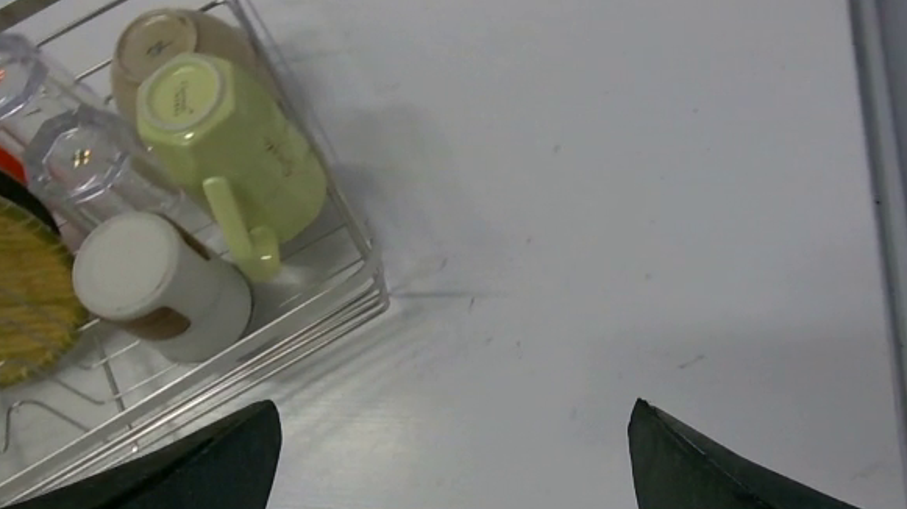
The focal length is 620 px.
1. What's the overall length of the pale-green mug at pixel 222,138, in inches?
About 4.9 in, I think.
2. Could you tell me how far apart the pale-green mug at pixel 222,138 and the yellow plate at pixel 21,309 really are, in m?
They're about 0.202 m apart.
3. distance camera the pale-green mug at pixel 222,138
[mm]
Its depth is about 335 mm.
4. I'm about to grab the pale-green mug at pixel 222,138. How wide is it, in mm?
It's about 71 mm across.
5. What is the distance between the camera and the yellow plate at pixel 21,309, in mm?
The depth is 408 mm.
